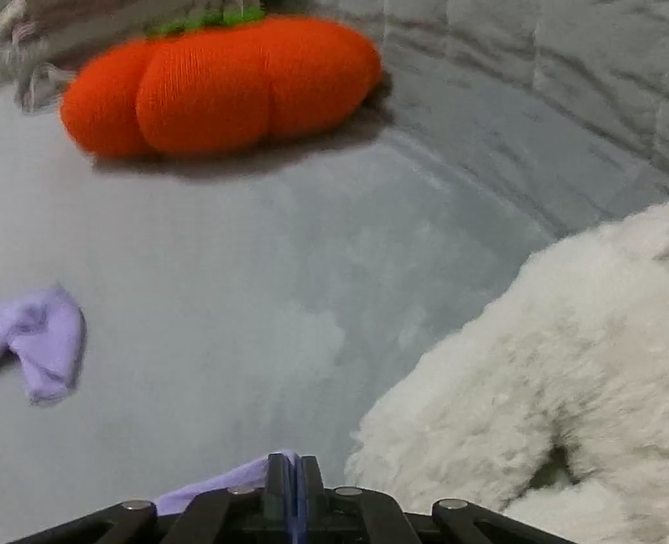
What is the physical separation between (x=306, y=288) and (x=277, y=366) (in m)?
0.070

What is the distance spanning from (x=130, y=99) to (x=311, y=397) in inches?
13.46

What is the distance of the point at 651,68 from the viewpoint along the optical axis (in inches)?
11.44

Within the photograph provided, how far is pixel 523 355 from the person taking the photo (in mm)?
201

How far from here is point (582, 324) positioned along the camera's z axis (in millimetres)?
191

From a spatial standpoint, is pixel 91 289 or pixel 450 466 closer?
pixel 450 466

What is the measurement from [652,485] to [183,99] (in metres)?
0.438

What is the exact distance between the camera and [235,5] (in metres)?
0.807

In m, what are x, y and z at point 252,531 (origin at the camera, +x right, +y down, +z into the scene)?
(-0.015, 0.050, 0.083)

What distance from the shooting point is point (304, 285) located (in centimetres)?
31.7

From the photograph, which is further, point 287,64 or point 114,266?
point 287,64

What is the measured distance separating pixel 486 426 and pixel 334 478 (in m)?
0.073

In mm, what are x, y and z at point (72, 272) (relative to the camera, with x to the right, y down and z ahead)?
(-200, -6, 335)

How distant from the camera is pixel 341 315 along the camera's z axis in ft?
0.964

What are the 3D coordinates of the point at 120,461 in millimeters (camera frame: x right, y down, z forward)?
(-105, 91, 208)

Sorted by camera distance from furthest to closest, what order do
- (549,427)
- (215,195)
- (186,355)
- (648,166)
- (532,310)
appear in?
1. (215,195)
2. (648,166)
3. (186,355)
4. (532,310)
5. (549,427)

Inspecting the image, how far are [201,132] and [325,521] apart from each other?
404 millimetres

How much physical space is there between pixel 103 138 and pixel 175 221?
0.154 metres

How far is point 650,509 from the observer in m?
0.140

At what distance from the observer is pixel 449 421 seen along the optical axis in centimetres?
18.4

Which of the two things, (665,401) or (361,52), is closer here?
(665,401)

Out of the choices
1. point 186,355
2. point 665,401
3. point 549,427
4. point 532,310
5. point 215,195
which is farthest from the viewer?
point 215,195

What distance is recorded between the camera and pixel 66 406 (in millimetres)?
233
